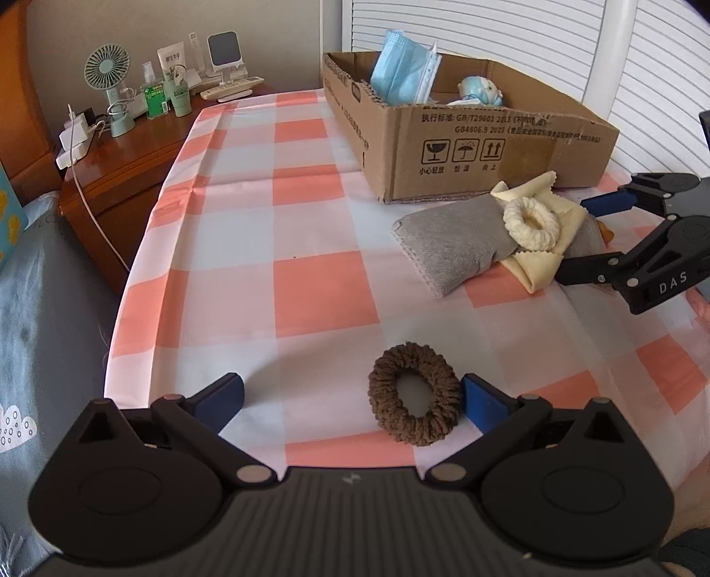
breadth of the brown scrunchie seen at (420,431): 3.9 cm
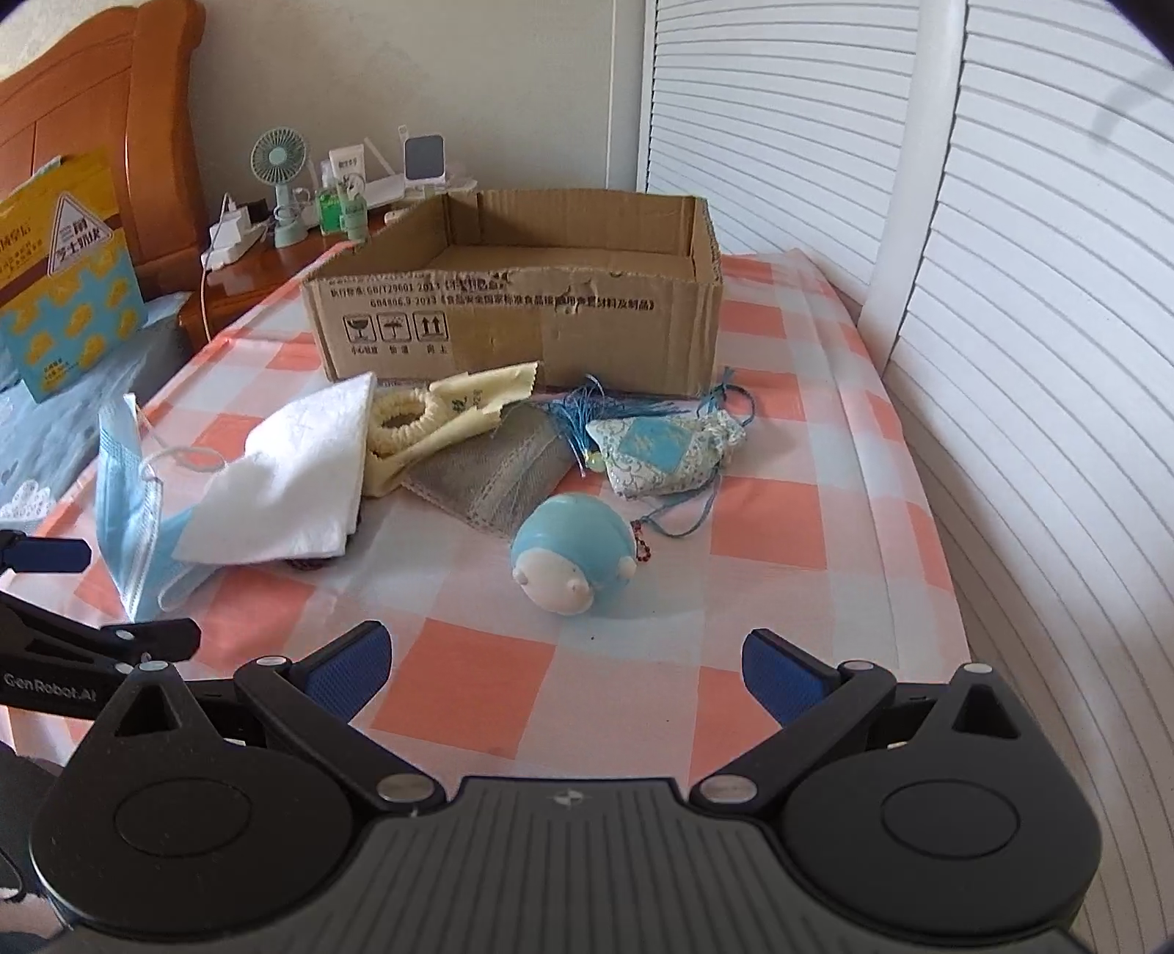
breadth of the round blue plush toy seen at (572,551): 4.5 cm
